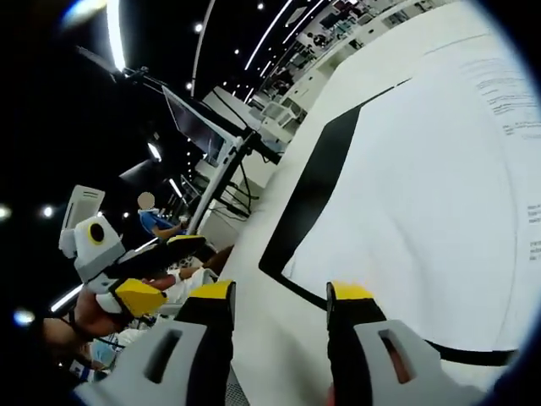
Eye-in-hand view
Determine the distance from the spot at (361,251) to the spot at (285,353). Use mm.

117 mm

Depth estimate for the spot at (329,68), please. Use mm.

1970 mm

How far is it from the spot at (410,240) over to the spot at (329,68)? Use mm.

2879 mm

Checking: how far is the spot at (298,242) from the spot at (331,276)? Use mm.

81 mm

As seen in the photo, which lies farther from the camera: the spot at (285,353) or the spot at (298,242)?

The spot at (298,242)

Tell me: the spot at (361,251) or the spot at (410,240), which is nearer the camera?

The spot at (410,240)

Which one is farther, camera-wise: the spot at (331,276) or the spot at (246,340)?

The spot at (246,340)

